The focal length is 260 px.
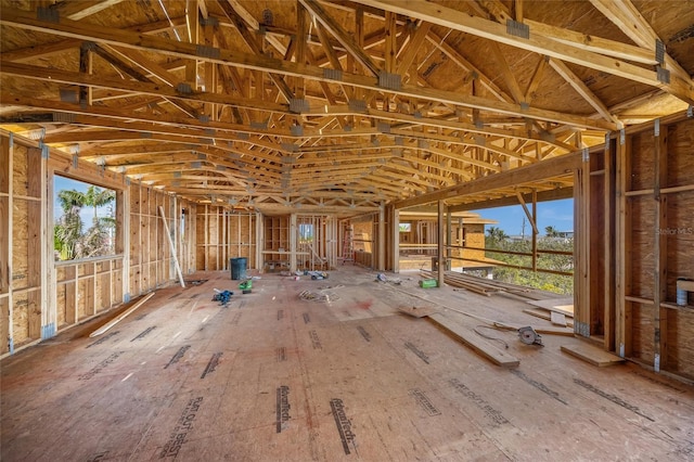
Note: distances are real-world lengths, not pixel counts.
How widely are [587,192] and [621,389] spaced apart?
9.35 feet

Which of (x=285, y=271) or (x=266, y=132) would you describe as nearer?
(x=266, y=132)

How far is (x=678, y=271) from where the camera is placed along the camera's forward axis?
3.24 metres

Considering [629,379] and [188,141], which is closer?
[629,379]

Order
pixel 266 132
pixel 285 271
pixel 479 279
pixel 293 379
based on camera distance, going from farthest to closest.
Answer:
1. pixel 285 271
2. pixel 479 279
3. pixel 266 132
4. pixel 293 379

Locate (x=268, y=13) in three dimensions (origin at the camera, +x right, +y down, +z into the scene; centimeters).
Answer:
(-103, -284, 334)

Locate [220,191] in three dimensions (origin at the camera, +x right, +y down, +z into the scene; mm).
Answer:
(-4614, -1446, 9344)

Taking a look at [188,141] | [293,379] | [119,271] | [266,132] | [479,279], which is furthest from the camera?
[479,279]

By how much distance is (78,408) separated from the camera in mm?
2568

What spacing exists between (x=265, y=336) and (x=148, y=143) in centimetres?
457

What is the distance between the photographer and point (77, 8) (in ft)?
6.69

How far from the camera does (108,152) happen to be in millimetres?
4906

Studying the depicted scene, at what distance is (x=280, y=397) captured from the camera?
2711 mm

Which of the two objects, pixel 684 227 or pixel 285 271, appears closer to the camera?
pixel 684 227

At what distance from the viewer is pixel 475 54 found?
3.79 metres

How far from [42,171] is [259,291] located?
5.28 m

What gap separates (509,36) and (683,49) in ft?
8.21

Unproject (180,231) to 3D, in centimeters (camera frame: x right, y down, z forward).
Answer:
(-700, 2, 1077)

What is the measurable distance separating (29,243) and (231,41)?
14.8 feet

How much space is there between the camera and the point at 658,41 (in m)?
2.63

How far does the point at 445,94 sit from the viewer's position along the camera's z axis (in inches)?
119

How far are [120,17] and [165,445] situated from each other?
4.67 m

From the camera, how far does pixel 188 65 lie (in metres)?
3.17
